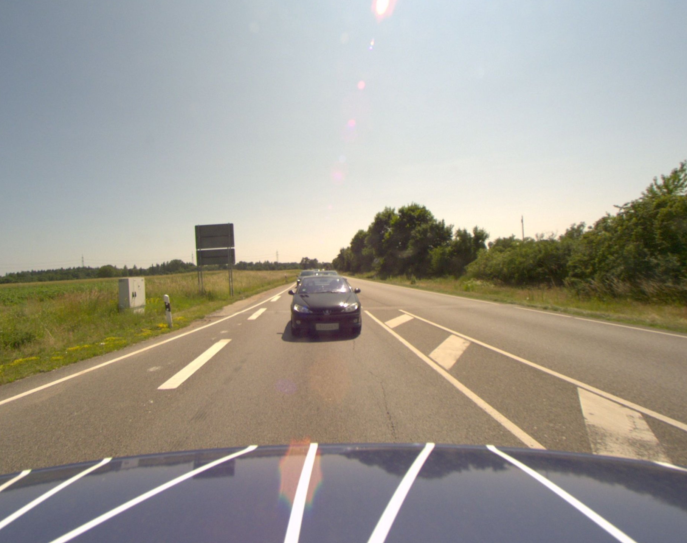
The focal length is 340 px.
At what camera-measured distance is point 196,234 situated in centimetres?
1962

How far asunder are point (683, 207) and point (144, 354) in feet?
60.8

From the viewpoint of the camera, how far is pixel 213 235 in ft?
64.6

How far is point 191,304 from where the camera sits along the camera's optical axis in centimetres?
1590

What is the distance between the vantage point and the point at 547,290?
728 inches

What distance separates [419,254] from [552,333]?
3220 centimetres

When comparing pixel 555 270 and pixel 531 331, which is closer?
pixel 531 331

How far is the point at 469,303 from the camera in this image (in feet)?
49.4

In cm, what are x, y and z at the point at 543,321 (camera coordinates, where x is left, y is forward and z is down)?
(-567, 1044, 142)

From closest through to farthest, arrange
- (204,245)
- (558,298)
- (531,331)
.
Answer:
(531,331) < (558,298) < (204,245)

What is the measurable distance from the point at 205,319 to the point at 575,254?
18.3 m

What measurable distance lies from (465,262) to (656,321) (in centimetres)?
2085

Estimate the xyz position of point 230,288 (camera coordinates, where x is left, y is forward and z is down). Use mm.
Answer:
(8014, 23506, 1167)

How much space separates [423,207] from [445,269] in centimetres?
1789

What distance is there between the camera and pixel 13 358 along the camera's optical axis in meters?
6.61

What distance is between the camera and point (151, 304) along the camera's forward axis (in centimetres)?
1282

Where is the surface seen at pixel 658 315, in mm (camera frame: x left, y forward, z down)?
(-9081, 10869, 1283)

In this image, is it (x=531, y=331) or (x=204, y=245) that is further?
(x=204, y=245)

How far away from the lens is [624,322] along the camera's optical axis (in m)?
9.53

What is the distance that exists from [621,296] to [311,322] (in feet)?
37.2

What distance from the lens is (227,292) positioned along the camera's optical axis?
21.4 m

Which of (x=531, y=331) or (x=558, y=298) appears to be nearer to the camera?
(x=531, y=331)

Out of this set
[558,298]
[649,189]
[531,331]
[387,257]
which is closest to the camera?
[531,331]
